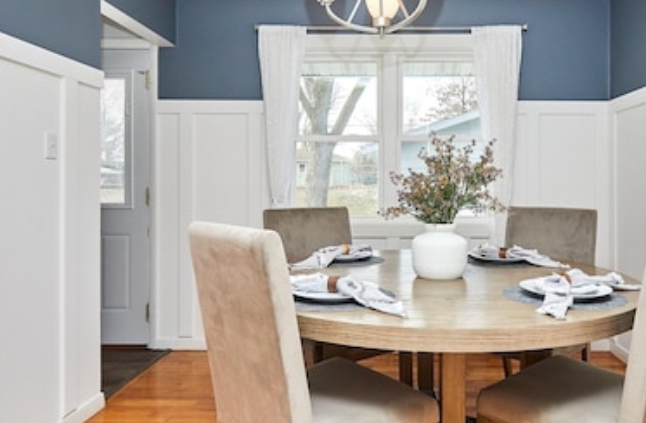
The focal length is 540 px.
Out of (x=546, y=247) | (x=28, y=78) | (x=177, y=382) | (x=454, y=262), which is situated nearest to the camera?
(x=454, y=262)

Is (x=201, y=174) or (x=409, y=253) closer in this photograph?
(x=409, y=253)

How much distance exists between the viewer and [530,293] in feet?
5.29

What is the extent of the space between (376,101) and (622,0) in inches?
66.9

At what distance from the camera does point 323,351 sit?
2.48 m

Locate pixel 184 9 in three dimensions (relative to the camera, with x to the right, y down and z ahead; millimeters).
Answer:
(-920, -1363, 3636)

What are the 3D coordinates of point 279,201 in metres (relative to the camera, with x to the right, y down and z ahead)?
(-0.27, -0.07, 3.52)

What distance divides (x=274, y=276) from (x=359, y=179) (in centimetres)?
244

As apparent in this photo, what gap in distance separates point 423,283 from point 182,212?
223cm

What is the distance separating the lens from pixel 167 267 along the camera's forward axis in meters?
3.70

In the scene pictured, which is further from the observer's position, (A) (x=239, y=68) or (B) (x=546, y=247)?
(A) (x=239, y=68)

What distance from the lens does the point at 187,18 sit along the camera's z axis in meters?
3.64

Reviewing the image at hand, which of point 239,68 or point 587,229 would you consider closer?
point 587,229

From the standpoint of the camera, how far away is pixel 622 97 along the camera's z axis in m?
3.16

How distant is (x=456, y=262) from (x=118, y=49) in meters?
2.87

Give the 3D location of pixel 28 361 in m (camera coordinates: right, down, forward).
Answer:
(-1.15, 0.58, 2.31)

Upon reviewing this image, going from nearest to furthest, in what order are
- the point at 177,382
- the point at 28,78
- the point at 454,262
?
the point at 454,262 → the point at 28,78 → the point at 177,382

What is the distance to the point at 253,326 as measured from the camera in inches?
53.8

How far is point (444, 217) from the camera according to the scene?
187 centimetres

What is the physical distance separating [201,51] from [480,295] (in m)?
2.73

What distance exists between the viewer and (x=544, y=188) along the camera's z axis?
3.47 metres

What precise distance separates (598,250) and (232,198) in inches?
96.2

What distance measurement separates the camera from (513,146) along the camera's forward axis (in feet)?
11.1
